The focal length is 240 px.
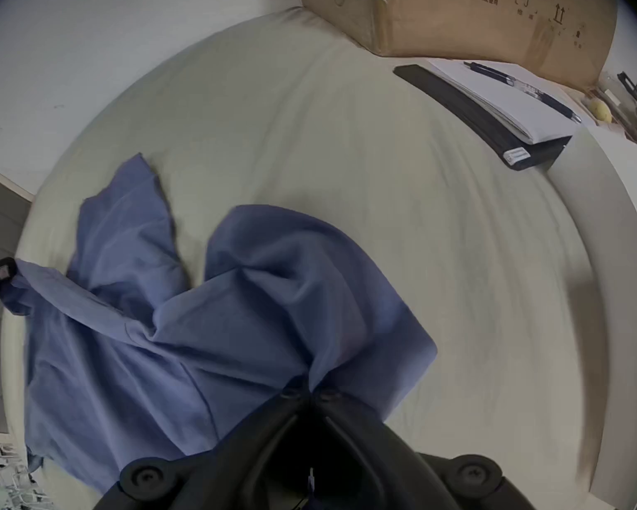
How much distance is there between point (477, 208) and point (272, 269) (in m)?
0.13

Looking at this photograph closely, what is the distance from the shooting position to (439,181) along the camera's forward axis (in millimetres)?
134

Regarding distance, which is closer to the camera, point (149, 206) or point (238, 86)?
point (149, 206)

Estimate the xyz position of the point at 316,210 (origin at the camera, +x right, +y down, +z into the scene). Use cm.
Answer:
(-0.1, -2.7, 14.0)

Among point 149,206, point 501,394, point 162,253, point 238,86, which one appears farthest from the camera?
point 238,86

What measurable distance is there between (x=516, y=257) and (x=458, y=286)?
0.05m

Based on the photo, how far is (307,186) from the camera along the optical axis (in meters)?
0.15

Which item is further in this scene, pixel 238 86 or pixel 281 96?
pixel 238 86

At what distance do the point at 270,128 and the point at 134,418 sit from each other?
0.25 m

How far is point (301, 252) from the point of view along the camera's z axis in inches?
4.62

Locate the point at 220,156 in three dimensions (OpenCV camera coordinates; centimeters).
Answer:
(-8.0, -8.4, 17.7)

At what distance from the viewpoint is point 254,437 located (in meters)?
0.06

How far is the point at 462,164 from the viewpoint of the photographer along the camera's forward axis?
0.447 feet

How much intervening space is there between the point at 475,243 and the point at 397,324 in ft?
0.22

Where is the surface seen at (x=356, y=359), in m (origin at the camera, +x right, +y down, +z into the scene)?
(0.018, 0.049, 0.102)

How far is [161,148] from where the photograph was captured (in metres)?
0.21

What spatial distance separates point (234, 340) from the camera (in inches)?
4.36

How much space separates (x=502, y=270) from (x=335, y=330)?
0.10m

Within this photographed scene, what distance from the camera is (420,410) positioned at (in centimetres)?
9.2

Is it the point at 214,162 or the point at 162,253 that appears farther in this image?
the point at 214,162

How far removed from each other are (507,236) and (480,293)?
43 millimetres

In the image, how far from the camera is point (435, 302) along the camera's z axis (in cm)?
11.0

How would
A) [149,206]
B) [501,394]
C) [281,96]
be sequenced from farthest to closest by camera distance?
[281,96] → [149,206] → [501,394]
